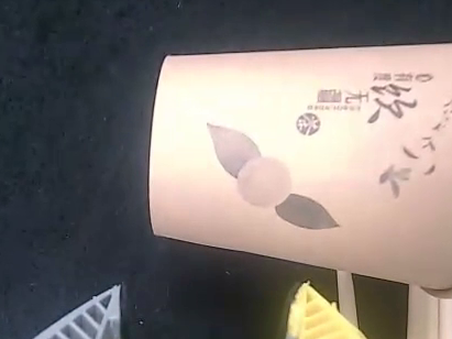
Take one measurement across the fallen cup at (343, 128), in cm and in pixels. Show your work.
Physical span ≈ 5.6 cm
Opposite edges: (343, 48), (343, 270)
Apparent span = 270 − 48 = 222 px
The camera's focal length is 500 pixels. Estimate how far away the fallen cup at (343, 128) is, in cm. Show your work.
Distance = focal length × physical span / apparent span = 500 × 5.6 / 222 = 12.6 cm
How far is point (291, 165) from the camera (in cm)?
11.9
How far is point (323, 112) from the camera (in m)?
0.117
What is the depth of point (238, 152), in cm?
12.1
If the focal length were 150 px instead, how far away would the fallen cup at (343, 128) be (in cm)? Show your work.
Distance = focal length × physical span / apparent span = 150 × 5.6 / 222 = 3.8 cm
